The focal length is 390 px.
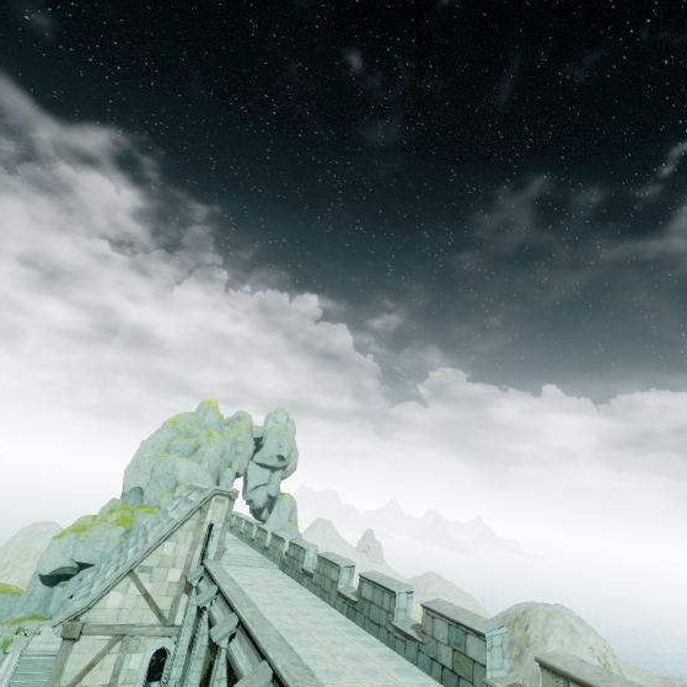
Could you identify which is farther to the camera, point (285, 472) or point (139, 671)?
point (285, 472)

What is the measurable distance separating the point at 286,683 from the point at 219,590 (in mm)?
8164

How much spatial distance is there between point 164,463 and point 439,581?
67.5 metres

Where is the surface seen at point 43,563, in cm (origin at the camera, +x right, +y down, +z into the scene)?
(-2176, 1657, 2916)

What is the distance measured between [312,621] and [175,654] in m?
9.09

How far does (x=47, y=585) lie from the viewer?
97.2 ft

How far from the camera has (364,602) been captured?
12616 mm

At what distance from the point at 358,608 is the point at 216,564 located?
821 centimetres

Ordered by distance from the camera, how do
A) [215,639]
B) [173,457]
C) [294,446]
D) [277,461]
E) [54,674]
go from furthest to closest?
[294,446] → [277,461] → [173,457] → [54,674] → [215,639]

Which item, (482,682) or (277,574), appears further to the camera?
(277,574)

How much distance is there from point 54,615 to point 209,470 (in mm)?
13673

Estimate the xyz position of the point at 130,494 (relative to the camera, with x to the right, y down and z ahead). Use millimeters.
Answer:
(-18207, 13652, 34270)

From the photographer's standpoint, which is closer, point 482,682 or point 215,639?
point 482,682

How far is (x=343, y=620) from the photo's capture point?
42.5 ft

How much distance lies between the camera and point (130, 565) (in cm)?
1764

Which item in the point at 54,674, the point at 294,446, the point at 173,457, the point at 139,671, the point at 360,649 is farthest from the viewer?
the point at 294,446

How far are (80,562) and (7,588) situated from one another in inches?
395

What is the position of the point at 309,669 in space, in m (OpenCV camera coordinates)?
(-0.74, 7.28, 8.52)

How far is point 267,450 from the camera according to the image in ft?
173

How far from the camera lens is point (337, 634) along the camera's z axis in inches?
449

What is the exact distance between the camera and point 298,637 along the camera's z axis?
10734 millimetres

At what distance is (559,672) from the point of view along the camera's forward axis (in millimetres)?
6802

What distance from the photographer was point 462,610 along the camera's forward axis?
9692mm
